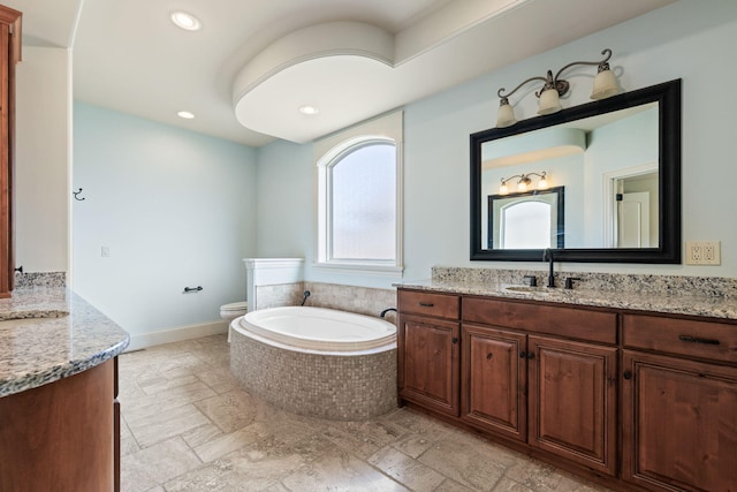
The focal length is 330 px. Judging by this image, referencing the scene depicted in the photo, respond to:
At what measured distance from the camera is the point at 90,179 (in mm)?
3336

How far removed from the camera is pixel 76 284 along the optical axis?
3320mm

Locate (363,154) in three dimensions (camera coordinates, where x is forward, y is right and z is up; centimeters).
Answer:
(348, -6, 97)

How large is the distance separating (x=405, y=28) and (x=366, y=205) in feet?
5.39

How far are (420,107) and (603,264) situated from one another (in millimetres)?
1809

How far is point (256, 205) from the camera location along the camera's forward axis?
4.69 metres

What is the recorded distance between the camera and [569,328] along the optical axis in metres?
1.60

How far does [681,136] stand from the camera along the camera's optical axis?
5.55 ft

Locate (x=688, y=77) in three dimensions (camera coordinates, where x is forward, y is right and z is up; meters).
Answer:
(1.68, 1.64, 0.86)

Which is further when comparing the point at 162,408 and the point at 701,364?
the point at 162,408

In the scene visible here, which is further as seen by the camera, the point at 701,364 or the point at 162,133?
the point at 162,133

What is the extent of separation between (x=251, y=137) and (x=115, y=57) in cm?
181

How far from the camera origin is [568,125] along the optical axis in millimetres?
2057

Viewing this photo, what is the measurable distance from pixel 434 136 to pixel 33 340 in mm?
2589

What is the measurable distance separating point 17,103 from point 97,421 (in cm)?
211

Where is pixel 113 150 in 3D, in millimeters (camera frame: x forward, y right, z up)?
(3477, -2712, 1016)

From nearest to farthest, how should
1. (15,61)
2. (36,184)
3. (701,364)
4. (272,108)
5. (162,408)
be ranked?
(701,364), (15,61), (36,184), (162,408), (272,108)

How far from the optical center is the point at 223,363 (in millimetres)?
3180

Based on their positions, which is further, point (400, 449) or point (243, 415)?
point (243, 415)

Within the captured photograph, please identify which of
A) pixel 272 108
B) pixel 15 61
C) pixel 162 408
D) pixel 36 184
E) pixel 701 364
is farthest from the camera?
pixel 272 108

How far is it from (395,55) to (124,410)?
10.2ft

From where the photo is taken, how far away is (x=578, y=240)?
6.64ft

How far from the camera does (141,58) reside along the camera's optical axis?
98.0 inches
